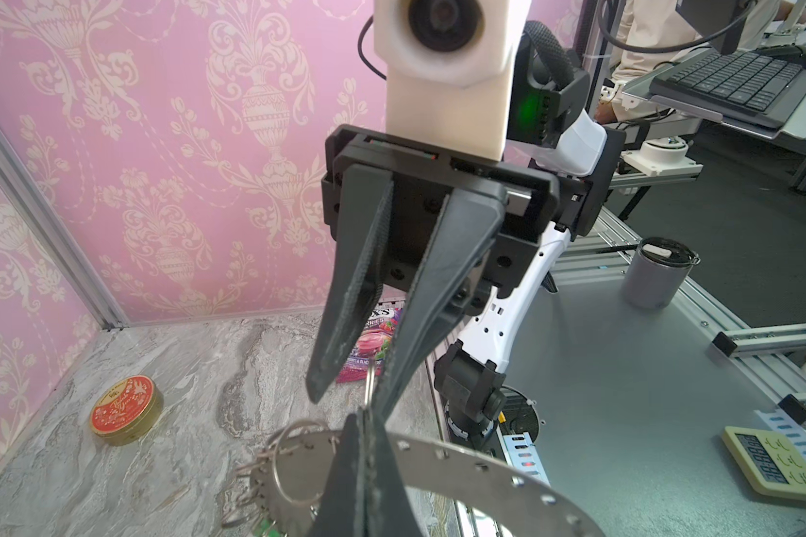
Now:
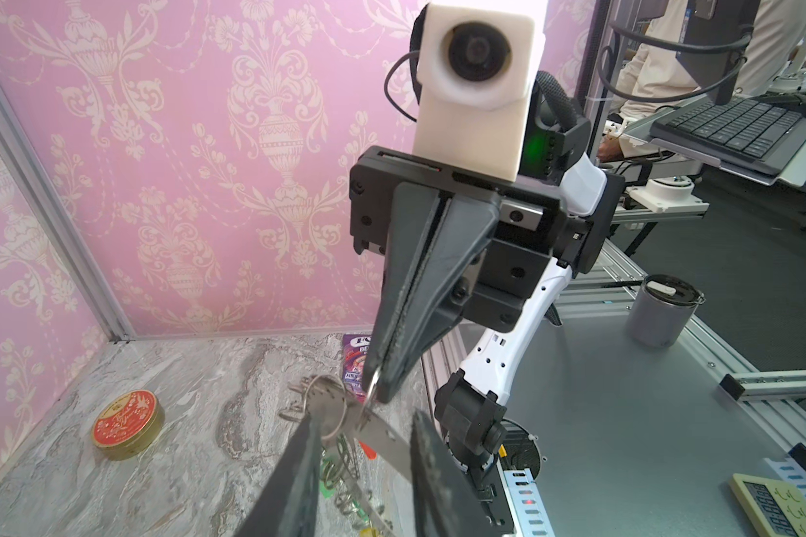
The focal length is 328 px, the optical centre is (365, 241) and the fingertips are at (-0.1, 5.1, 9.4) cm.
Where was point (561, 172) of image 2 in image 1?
[557, 133]
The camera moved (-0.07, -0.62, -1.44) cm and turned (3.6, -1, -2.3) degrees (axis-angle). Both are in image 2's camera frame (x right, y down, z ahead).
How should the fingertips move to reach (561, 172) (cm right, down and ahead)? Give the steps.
In image 1: (557, 133)
Lens distortion: small, but non-square pixels can throw off triangulation
Depth ≈ 25.4 cm
Right of the camera ≈ 15.3 cm
Down from the camera ≈ -5.1 cm
Offset = (right, down, depth) − fingertips = (15.3, -5.1, 25.4) − (-0.1, 5.1, 9.4) = (15.4, -10.2, 16.0) cm
Would closing now pinch that exact spot? no
